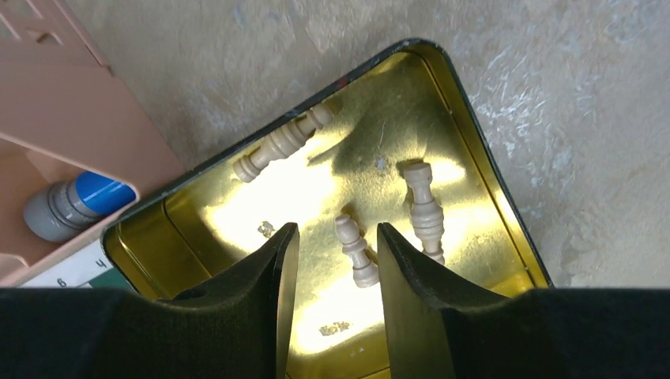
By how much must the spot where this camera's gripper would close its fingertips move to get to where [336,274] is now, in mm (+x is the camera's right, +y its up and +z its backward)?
(-2, -33, -58)

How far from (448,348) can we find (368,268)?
139 millimetres

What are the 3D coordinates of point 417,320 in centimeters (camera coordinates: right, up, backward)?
(1.6, -2.6, -7.1)

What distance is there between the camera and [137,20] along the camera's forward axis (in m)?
0.175

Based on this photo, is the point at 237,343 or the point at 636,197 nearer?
the point at 237,343

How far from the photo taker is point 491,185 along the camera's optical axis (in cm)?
17.9

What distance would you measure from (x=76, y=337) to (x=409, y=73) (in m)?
0.165

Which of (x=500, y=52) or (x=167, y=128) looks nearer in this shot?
(x=500, y=52)

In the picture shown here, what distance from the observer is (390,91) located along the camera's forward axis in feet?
0.562

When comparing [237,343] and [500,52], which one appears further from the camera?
[500,52]

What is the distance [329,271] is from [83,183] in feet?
0.461

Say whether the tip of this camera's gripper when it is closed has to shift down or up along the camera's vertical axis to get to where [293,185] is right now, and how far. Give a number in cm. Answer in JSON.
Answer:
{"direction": "up", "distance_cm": 2.1}

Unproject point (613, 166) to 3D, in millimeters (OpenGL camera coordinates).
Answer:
(141, 15, -176)

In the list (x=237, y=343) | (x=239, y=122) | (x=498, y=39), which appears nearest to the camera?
(x=237, y=343)

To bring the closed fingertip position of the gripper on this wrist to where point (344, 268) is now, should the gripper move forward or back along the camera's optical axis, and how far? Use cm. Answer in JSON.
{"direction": "forward", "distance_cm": 5.6}

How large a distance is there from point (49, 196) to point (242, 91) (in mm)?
115

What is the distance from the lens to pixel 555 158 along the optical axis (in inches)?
6.96

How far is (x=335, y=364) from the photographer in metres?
0.227

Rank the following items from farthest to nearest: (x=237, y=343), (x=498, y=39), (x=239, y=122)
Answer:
(x=239, y=122), (x=498, y=39), (x=237, y=343)

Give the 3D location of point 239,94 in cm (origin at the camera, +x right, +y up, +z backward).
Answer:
(-5.4, 5.4, -18.1)

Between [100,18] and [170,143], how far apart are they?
0.231ft

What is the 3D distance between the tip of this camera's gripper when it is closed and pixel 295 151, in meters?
0.050

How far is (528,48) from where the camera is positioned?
6.40 inches

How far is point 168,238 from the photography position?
197 millimetres

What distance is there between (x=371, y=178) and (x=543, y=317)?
15.5 centimetres

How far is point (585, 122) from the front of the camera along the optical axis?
0.559ft

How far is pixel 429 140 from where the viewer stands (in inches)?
6.98
